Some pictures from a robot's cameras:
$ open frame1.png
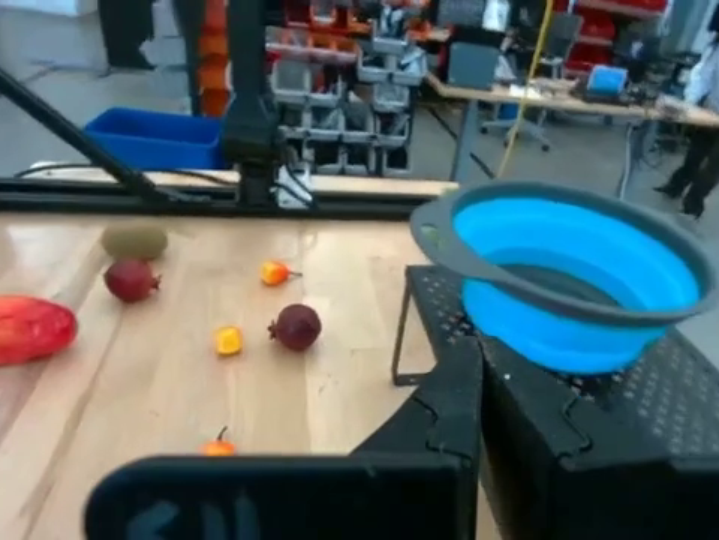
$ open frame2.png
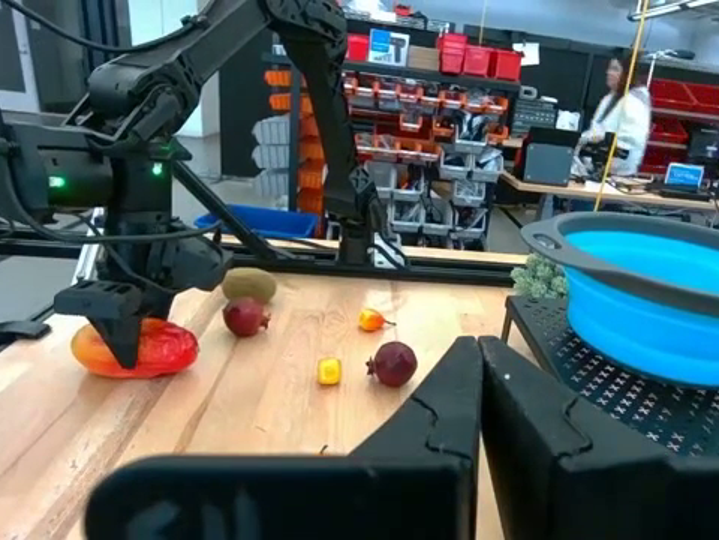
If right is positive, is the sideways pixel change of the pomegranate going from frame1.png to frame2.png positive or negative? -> positive
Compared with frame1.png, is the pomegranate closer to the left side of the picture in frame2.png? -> no
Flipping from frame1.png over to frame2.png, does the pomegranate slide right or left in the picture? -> right
